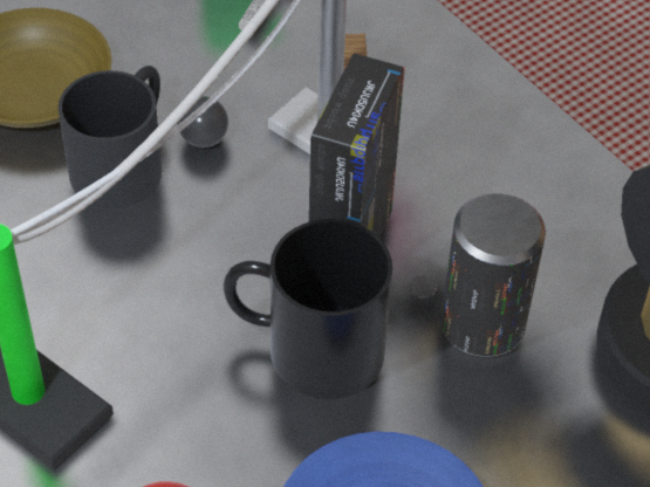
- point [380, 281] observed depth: 3.7 feet.
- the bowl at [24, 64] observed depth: 4.5 feet.
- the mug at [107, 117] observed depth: 4.2 feet.
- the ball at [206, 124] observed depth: 4.2 feet.
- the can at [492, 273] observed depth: 3.6 feet.
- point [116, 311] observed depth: 3.9 feet.
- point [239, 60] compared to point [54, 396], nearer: Point [54, 396].
